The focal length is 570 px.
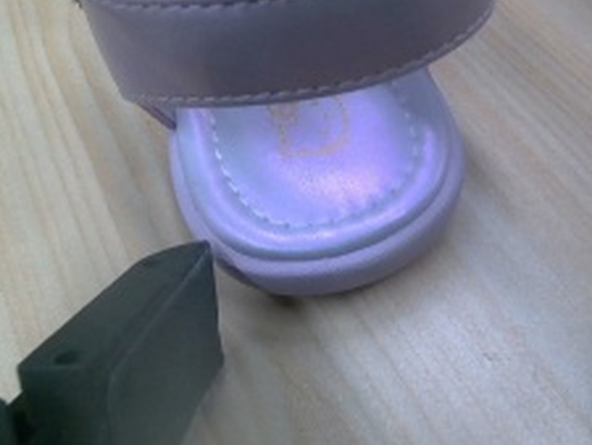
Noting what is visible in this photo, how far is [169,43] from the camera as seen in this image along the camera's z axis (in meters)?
0.08

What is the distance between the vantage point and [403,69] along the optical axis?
7.6 centimetres

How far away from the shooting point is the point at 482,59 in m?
0.13

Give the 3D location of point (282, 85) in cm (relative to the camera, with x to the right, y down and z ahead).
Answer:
(-0.1, -1.8, 7.6)

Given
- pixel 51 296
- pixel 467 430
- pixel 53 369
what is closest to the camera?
pixel 53 369

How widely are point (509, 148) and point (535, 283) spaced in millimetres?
32

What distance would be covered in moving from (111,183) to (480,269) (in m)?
0.08

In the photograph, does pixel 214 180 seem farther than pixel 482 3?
Yes

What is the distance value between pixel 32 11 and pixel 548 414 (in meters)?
0.16

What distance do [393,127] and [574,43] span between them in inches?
2.30

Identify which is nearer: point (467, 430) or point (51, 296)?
point (467, 430)

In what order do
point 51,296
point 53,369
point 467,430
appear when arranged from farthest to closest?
1. point 51,296
2. point 467,430
3. point 53,369

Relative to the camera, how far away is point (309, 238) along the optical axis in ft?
0.33

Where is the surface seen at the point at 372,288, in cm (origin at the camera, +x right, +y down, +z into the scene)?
(1.5, 1.3, 10.9)

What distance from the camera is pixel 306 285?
103mm

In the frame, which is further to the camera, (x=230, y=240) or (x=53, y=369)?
(x=230, y=240)

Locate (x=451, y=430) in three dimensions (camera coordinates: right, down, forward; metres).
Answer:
(0.026, 0.035, 0.093)

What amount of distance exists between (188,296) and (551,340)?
0.06 meters

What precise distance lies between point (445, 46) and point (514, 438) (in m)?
0.06

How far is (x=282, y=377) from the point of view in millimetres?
103

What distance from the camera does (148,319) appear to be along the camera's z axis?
0.07 metres

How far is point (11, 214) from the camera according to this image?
0.427 ft

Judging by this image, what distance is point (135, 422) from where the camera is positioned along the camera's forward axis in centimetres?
6.8
